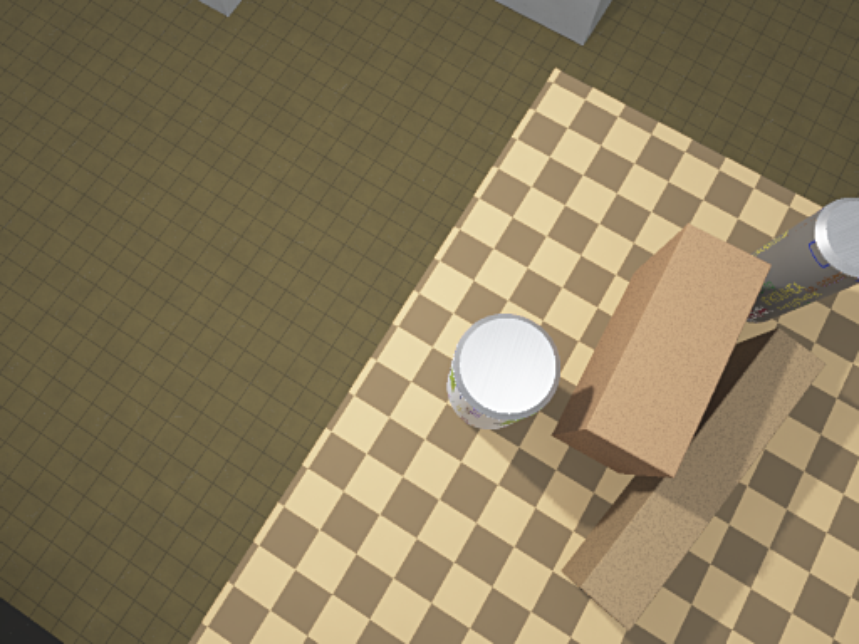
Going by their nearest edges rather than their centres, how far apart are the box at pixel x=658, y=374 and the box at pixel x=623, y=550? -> 10 mm.
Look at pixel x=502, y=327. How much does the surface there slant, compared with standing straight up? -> 88°.
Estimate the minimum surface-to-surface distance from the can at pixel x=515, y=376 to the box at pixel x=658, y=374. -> 28 mm.
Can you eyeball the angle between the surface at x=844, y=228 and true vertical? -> 90°.
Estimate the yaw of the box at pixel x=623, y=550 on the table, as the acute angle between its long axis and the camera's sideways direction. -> 49°.
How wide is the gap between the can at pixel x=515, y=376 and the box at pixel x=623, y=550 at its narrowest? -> 96 mm.
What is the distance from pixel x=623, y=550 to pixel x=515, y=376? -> 146 mm.
